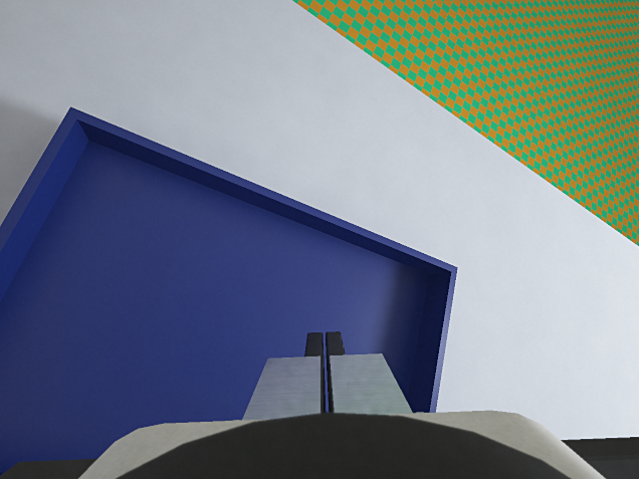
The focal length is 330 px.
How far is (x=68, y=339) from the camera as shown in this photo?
0.676ft

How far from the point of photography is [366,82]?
334 millimetres

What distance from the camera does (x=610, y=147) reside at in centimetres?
196.1

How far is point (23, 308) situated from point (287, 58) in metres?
0.276

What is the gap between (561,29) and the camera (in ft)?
6.528

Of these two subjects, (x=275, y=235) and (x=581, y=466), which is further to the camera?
(x=275, y=235)

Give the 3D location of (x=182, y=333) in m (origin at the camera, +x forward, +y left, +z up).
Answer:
(0.230, 0.095, -0.065)

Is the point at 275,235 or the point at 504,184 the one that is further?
the point at 504,184

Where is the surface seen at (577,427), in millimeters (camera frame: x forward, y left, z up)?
(358, -277, -202)

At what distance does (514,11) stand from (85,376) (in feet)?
8.049

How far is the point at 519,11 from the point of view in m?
1.863

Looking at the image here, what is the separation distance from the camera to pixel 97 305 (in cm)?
21.5

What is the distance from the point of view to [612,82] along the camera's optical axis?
2.103 metres

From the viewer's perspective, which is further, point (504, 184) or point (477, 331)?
point (504, 184)

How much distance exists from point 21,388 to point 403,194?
0.316 m

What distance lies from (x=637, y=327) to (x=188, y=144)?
57.0 cm

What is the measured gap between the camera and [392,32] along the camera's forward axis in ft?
4.815
